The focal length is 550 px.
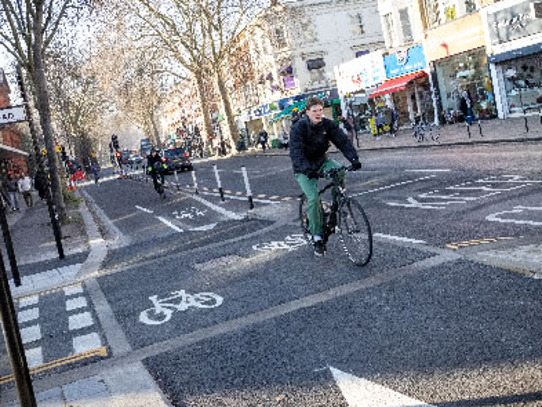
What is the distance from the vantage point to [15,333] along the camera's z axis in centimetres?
356

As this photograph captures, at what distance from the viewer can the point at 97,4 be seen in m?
23.1

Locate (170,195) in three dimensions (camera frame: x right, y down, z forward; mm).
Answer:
(-4093, -344, 22471)

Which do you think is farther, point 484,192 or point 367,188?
point 367,188

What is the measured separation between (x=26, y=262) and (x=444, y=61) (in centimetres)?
2851

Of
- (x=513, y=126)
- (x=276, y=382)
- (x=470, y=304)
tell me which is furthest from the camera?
(x=513, y=126)

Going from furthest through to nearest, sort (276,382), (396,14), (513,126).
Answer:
(396,14), (513,126), (276,382)

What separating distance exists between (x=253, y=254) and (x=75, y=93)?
58.6m

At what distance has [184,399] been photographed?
395 centimetres

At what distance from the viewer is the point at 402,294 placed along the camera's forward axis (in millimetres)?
5293

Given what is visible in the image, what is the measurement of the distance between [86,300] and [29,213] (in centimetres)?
2049

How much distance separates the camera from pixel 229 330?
203 inches

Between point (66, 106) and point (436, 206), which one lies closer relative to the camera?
point (436, 206)

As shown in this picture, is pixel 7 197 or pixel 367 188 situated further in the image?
pixel 7 197

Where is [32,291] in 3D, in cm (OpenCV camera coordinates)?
(-360, 133, 838)

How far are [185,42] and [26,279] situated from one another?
37.4 metres

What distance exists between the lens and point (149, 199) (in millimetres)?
22682

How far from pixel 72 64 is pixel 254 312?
42493 millimetres

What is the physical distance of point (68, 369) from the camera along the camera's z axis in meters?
4.93

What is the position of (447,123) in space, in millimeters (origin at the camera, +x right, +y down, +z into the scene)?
(10780, -4903, 33922)

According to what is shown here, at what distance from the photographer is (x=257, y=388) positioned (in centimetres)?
390

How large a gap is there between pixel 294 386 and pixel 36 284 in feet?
21.0

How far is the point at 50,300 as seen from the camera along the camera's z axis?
7.69 meters
